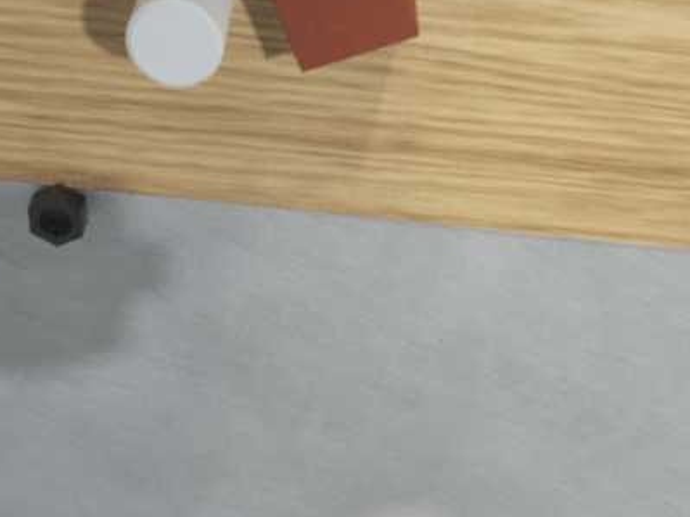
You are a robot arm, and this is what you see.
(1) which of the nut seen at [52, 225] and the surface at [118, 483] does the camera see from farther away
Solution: The surface at [118, 483].
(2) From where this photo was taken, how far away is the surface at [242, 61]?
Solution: ~357 mm.
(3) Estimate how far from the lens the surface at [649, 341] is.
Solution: ~434 mm.
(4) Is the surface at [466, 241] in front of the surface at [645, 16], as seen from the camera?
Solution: No.
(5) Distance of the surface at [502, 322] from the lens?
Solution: ~428 mm.
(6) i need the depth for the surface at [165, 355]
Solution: ~440 mm.
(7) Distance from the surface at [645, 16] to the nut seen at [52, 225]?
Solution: ~220 mm.
